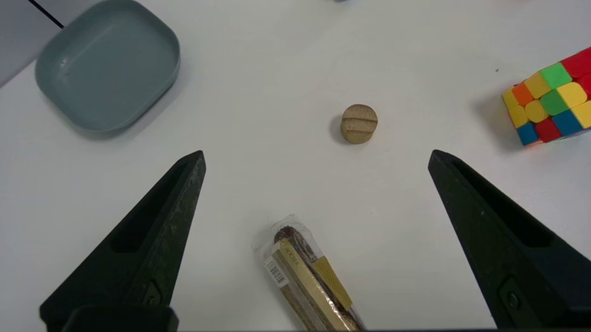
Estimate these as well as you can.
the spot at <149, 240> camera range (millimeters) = 76
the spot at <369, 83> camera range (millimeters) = 308
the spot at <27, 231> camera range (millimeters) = 294
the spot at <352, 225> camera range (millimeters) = 274
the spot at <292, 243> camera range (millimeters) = 241
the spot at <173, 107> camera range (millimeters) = 317
